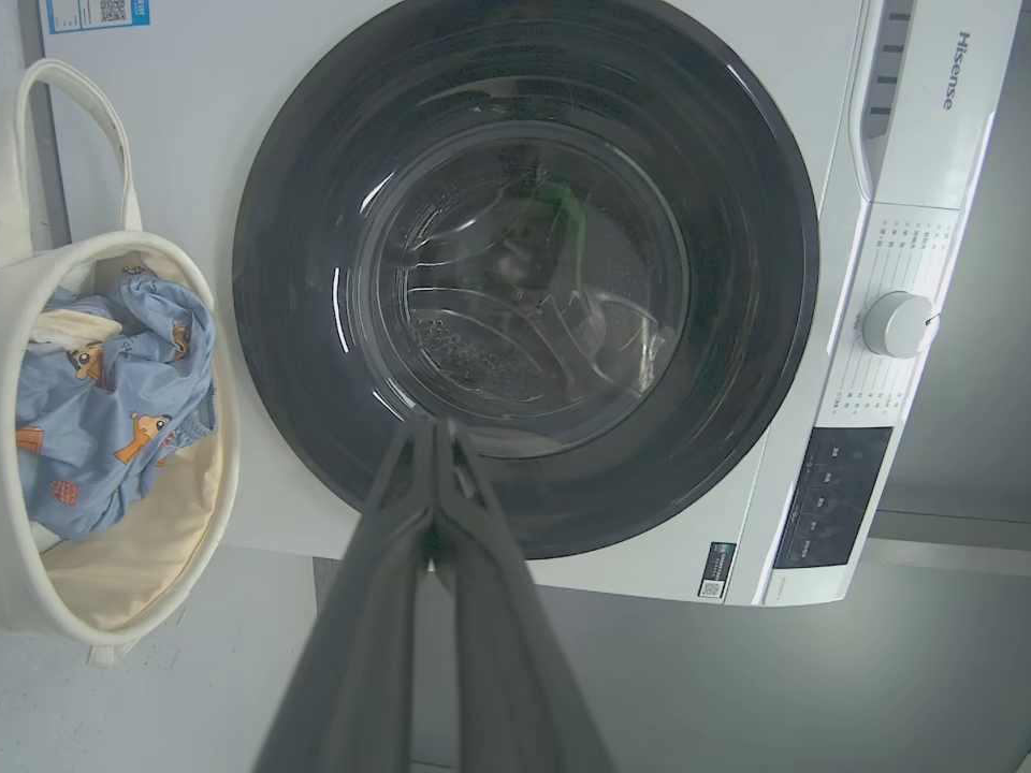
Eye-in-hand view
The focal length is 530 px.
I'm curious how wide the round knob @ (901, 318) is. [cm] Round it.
Roughly 6 cm.
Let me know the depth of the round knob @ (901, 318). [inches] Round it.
About 18 in from the camera.
